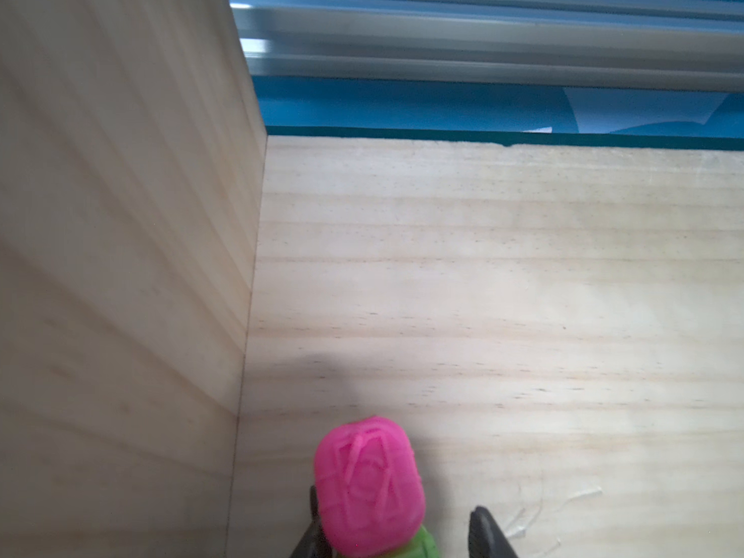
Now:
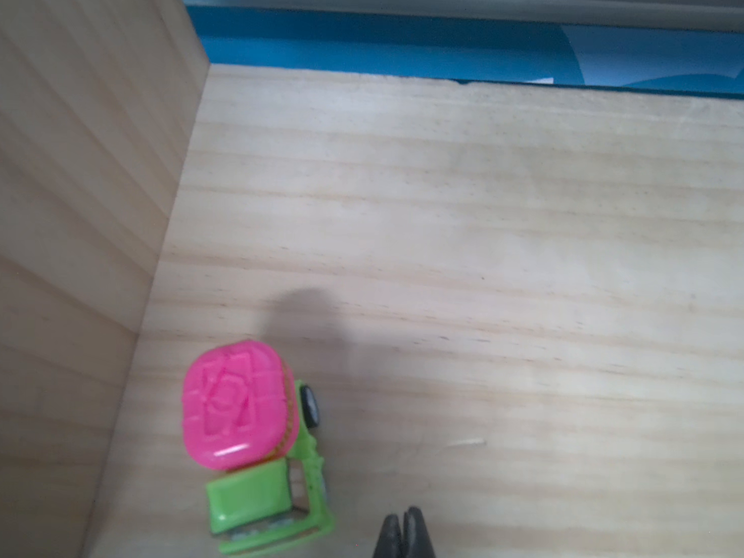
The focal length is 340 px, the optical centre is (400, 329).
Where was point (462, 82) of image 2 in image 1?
[506, 145]
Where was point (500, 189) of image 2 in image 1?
[560, 241]
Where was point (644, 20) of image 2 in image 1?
[647, 85]
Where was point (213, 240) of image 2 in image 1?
[301, 311]
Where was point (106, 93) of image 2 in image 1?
[217, 180]
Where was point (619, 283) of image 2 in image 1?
[683, 321]
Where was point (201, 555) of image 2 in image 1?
out of view
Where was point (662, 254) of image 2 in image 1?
[712, 292]
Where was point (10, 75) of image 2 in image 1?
[167, 177]
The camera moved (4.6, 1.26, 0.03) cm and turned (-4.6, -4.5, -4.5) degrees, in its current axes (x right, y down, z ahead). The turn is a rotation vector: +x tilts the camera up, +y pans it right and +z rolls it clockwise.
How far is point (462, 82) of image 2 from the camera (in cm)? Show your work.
Match in image 1: (506, 145)
Lens distortion: small, but non-square pixels can throw off triangulation
Depth by eye: about 16.5 cm
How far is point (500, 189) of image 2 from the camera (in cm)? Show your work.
Match in image 1: (560, 241)
Lens distortion: small, but non-square pixels can throw off triangulation
Depth by eye: about 14.7 cm
